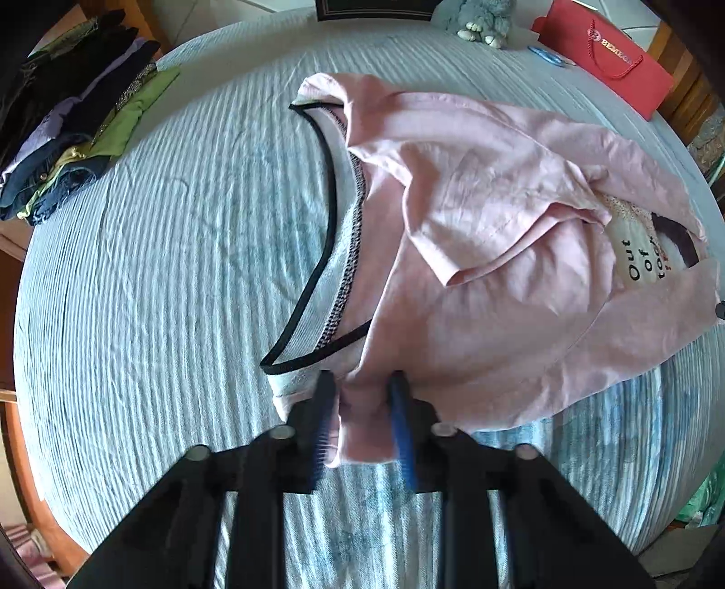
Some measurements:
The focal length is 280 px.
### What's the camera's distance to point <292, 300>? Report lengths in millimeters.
141

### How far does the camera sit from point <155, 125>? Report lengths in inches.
8

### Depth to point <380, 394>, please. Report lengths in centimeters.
11

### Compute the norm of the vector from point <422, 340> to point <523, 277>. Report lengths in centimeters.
7

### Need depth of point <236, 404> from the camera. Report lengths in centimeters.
13

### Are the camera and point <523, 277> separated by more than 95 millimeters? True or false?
true

